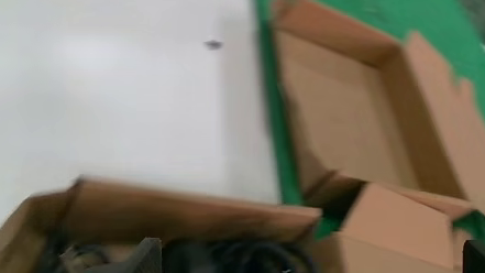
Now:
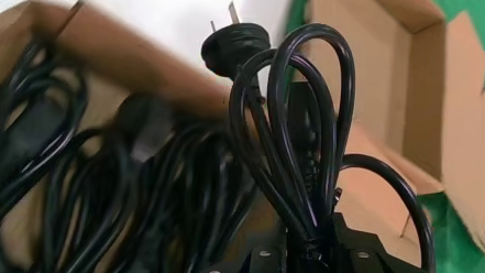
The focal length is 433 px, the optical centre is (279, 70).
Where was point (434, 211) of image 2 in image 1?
[470, 228]
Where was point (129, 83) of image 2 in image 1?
[149, 236]
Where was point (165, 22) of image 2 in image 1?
[157, 156]
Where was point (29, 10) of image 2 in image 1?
[29, 210]
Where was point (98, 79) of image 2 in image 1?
[119, 248]
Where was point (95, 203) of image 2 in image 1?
out of view
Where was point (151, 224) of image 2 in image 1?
out of view
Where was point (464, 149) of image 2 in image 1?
[467, 156]
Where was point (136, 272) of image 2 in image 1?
out of view
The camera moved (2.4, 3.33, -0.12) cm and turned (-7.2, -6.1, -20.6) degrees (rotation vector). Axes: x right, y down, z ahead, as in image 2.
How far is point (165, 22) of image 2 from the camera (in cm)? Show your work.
In image 1: (157, 156)
Lens distortion: small
With the camera's turn undone = (157, 156) rotated by (7.2, 6.1, 20.6) degrees = (194, 62)
Disparity in y = 62 - 22 = 40 px
Pixels from centre = 62 - 70 = -8 px
Depth = (focal length · move down - pixels from centre · move ahead) / disparity = (433 · 3.33 - (-8) · (-0.12)) / 40 = (1441.89 - 0.96) / 40 = 1440.93 / 40 = 36.0 cm
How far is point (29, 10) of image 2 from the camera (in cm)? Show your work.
In image 1: (29, 210)
Lens distortion: small
With the camera's turn undone = (29, 210) rotated by (7.2, 6.1, 20.6) degrees = (69, 66)
Disparity in y = 66 - 10 = 56 px
Pixels from centre = 66 - 70 = -4 px
Depth = (focal length · move down - pixels from centre · move ahead) / disparity = (433 · 3.33 - (-4) · (-0.12)) / 56 = (1441.89 - 0.48) / 56 = 1441.41 / 56 = 25.7 cm
